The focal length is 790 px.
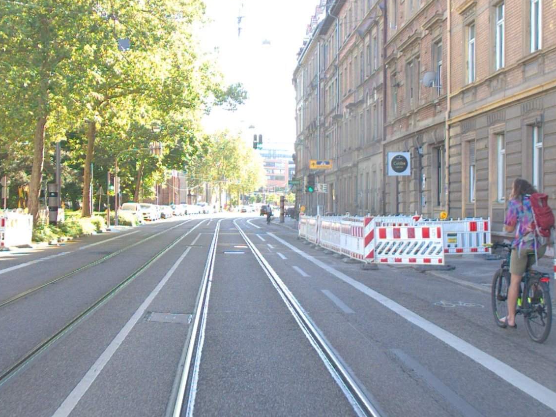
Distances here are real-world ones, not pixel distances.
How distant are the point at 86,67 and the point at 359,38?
22487 mm

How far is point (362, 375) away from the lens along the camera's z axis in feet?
23.6

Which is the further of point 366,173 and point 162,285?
point 366,173

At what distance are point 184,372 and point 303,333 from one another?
257 cm

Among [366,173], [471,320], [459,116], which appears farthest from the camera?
[366,173]

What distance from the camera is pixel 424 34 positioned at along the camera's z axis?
30942 millimetres

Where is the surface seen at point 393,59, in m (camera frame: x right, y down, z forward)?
(5.23, -6.44, 36.29)

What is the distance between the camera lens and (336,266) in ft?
64.7

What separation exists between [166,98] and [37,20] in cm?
1504

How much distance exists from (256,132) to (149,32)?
18.1 metres

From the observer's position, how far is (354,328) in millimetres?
9833

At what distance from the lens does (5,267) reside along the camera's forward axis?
18740 millimetres

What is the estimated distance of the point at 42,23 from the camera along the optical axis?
2988cm

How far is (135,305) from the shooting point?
11.7 m

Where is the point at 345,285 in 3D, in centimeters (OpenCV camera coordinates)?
(127, 138, 1509)

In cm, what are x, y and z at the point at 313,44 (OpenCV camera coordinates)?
(304, -1322, 6764)

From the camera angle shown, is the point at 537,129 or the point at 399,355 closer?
the point at 399,355

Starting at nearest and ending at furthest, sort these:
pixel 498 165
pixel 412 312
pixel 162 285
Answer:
pixel 412 312 → pixel 162 285 → pixel 498 165

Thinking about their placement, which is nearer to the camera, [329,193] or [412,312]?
[412,312]

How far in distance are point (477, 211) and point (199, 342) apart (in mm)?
17475

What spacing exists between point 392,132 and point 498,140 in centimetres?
1376

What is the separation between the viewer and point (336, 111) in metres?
54.8

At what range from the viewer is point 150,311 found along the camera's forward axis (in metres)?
11.2
